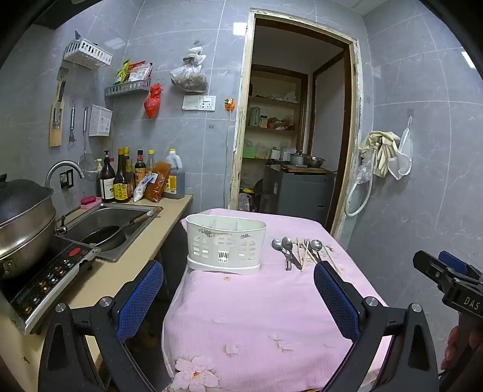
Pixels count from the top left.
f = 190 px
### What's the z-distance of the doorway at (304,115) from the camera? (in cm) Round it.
193 centimeters.

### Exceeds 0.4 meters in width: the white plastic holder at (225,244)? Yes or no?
No.

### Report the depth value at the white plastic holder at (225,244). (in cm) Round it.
41 centimeters.

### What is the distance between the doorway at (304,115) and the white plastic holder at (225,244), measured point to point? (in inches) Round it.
83 inches.

